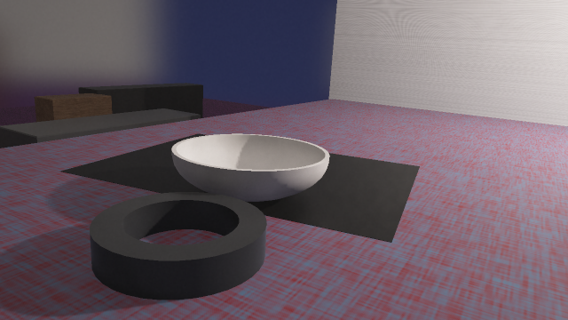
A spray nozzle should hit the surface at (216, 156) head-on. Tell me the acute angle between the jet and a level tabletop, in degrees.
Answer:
43
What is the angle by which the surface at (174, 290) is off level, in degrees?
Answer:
90
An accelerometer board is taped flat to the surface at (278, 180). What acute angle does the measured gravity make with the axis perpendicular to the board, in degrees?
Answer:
79
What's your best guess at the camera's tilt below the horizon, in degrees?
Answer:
14
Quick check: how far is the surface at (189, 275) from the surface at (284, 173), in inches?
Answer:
5.3
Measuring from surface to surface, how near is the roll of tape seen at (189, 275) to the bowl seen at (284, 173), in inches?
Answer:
0.5
